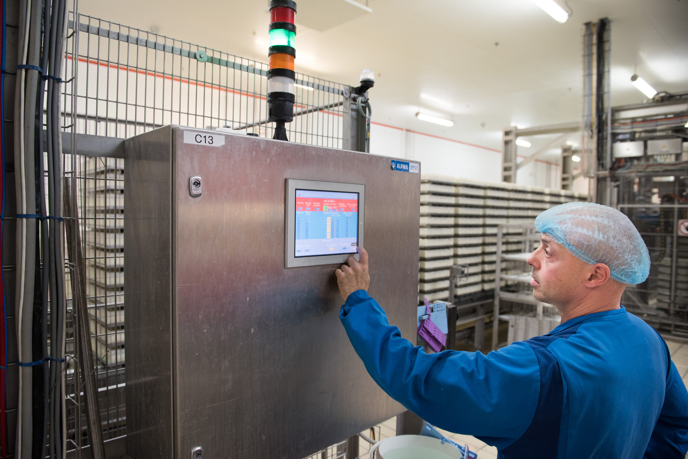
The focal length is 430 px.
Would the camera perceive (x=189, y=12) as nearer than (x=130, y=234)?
No

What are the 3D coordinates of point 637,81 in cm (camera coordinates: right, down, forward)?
(553, -279, 809)

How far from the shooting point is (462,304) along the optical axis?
537 centimetres

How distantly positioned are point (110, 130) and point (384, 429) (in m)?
3.02

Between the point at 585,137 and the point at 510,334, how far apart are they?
9.98ft

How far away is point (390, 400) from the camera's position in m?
1.80

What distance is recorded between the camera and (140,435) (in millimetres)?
1354

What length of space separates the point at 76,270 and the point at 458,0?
526 cm

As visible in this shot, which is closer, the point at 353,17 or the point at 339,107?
the point at 339,107

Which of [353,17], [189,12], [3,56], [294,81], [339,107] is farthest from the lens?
[189,12]

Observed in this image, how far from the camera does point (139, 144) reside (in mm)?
1291

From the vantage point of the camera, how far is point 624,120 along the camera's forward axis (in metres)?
5.79

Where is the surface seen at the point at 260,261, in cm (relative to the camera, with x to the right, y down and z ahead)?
(-25, 10, 129)

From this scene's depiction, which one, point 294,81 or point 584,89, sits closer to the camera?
point 294,81

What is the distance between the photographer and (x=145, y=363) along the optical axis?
4.24 feet

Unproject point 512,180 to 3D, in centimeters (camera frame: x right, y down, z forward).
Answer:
(297, -86, 755)

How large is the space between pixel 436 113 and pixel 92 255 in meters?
9.67

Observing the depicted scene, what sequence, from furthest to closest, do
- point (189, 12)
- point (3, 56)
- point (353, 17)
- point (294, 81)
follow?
point (189, 12) > point (353, 17) > point (294, 81) > point (3, 56)

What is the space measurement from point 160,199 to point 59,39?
20.6 inches

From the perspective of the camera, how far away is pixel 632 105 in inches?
229

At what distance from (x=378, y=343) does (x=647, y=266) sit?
0.83 metres

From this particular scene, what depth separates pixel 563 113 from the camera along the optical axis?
11266 millimetres

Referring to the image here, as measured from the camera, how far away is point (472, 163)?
16031mm
